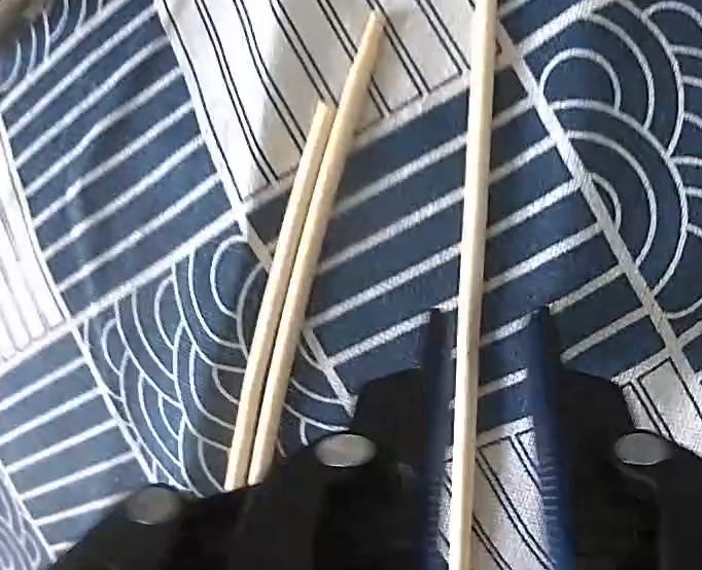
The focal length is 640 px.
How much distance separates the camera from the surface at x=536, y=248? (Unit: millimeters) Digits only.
133
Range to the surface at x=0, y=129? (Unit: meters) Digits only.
0.18
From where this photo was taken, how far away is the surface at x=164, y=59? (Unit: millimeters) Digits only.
158
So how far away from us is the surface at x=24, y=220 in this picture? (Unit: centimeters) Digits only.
18
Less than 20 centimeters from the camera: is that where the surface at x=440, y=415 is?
Yes
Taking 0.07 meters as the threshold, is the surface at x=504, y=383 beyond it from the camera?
Yes
